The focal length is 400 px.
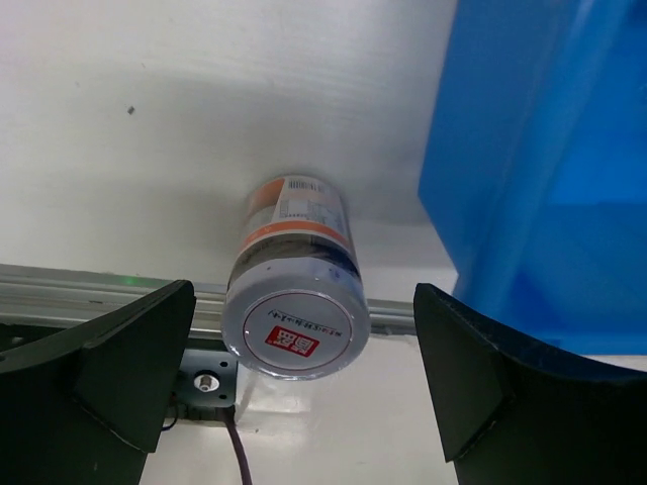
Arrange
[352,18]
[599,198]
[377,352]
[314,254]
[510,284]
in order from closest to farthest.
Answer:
[510,284] → [314,254] → [352,18] → [599,198] → [377,352]

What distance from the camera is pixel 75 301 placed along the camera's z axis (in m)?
0.27

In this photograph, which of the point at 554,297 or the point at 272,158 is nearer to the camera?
the point at 554,297

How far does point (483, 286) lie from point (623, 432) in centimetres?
8.2

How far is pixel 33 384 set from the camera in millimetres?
68

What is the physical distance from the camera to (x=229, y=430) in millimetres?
350

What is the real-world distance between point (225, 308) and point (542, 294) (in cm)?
13.2

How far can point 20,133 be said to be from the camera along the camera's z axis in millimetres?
204

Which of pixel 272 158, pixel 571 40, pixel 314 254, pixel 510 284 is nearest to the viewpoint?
pixel 571 40

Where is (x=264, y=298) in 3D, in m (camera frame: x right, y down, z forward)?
(-0.020, 0.020, 0.151)

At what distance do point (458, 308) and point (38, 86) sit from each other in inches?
8.49

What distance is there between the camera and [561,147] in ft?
0.34

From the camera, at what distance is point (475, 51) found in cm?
15.3

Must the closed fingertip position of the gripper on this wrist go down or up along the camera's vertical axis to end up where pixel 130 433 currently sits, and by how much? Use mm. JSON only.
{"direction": "down", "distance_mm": 32}

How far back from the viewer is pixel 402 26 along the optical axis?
0.606 ft

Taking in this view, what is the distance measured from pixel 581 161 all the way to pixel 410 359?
0.18 m

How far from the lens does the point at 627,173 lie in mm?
230

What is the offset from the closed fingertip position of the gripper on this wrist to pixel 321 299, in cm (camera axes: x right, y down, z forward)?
(0.8, 0.4, 0.2)

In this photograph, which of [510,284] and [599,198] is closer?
[510,284]

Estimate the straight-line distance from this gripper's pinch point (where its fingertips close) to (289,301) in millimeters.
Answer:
7

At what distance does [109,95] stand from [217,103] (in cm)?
5.3

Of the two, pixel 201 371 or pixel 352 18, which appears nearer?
pixel 352 18

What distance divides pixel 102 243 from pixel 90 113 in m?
0.08

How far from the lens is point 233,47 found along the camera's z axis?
7.34 inches

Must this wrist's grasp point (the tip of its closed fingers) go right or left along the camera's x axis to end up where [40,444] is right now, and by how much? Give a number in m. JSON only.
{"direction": "left", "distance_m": 0.044}

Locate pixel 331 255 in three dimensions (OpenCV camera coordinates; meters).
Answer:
(0.006, 0.004, 0.160)

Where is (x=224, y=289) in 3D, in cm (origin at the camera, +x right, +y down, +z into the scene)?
(-6.1, 2.9, 26.8)
